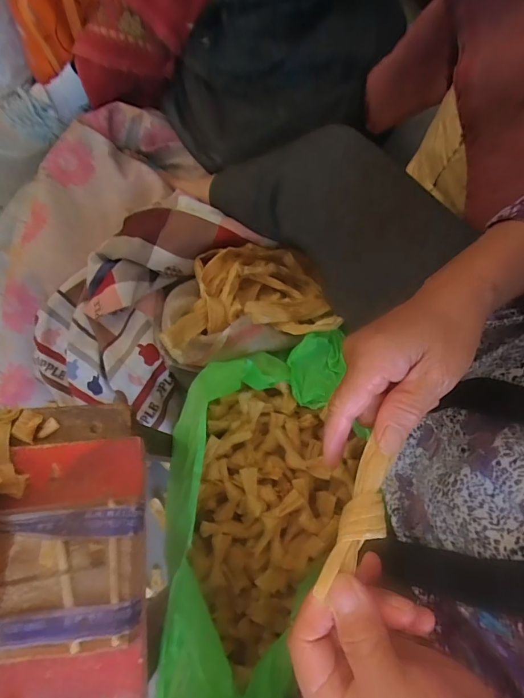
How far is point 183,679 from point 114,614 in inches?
6.71

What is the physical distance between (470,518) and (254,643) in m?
0.301

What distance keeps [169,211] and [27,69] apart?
65.8 centimetres

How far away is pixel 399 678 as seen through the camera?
189mm

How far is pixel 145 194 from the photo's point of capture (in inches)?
29.04

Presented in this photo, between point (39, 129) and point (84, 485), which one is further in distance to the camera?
point (39, 129)

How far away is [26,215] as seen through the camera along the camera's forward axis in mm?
765

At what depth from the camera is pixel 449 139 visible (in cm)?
56.3

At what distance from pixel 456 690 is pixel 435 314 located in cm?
19.1

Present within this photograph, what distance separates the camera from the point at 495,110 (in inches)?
18.52

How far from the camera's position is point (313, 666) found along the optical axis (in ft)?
0.670

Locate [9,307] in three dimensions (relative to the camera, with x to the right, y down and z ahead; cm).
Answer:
(-44.4, -7.3, 72.6)

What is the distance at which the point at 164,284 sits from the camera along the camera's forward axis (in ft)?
2.140

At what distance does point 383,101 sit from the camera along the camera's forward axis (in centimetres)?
74.1

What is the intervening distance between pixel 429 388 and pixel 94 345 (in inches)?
21.40

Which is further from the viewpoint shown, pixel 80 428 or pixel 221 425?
pixel 221 425

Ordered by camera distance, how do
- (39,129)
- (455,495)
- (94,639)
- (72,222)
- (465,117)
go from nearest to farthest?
(94,639), (455,495), (465,117), (72,222), (39,129)

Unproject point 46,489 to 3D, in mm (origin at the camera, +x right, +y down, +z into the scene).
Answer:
(-154, 100, 294)

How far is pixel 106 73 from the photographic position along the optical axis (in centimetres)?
79.0

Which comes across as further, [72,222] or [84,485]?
[72,222]

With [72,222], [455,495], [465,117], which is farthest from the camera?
[72,222]

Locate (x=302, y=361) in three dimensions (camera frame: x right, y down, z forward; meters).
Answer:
(0.051, 0.015, 0.515)

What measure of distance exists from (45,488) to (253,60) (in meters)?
0.786
